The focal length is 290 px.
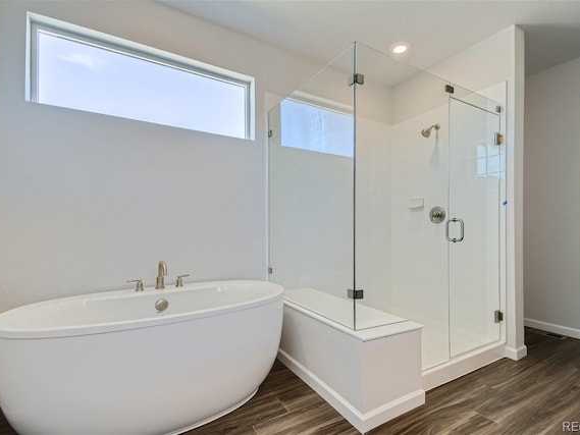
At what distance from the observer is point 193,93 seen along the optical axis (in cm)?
245

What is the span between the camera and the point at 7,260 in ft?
5.77

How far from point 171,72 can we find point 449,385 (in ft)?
10.1

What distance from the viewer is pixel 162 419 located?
56.0 inches

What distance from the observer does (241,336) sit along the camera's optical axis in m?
1.60

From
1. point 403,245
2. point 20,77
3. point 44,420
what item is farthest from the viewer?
point 403,245

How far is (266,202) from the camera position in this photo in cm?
259

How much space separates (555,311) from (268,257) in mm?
2903

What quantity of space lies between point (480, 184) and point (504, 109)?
2.09 ft

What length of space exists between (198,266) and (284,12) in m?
2.08

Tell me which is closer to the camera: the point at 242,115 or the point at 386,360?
the point at 386,360

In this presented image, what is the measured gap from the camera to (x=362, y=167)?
2837mm

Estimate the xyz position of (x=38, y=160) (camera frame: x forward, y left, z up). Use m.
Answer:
(1.83, 1.54, 0.35)

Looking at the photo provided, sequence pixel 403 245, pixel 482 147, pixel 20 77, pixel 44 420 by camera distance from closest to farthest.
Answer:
1. pixel 44 420
2. pixel 20 77
3. pixel 482 147
4. pixel 403 245

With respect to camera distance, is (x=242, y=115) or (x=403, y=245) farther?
(x=403, y=245)

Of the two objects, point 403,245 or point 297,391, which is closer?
point 297,391

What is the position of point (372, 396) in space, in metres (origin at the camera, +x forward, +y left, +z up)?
(1.52, -0.44, -0.96)

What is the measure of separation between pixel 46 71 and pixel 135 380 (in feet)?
6.62

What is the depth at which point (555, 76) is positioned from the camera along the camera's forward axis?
9.17 ft

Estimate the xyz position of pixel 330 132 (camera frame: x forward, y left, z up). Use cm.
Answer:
(250, -36, 74)

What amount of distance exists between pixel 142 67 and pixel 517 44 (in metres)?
3.00

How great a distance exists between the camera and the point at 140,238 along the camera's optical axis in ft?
6.87

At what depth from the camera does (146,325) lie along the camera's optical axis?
137 centimetres
